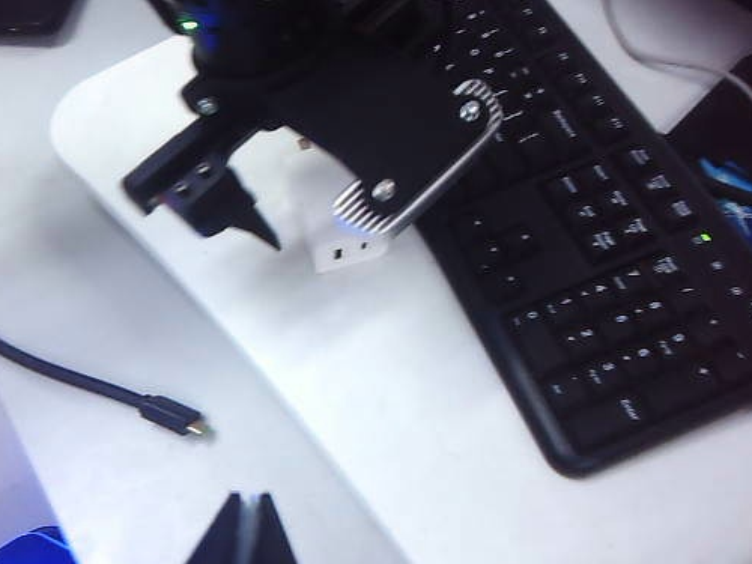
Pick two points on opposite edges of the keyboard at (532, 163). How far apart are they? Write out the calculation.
Physical span ≈ 14.9 cm
Edges: (419, 227), (634, 106)
Apparent span = √((634 − 419)² + (227 − 106)²) = 247 px
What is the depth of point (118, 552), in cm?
35.1
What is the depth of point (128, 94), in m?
0.472
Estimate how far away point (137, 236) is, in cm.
42.3
